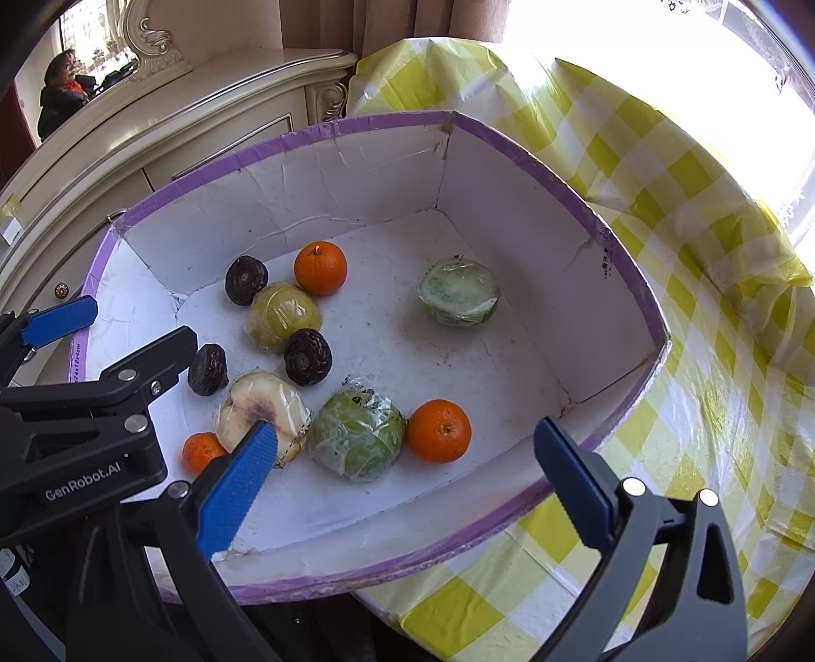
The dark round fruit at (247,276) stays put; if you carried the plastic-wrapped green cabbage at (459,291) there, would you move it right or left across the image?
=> left
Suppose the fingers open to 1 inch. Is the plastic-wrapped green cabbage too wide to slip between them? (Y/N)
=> Y
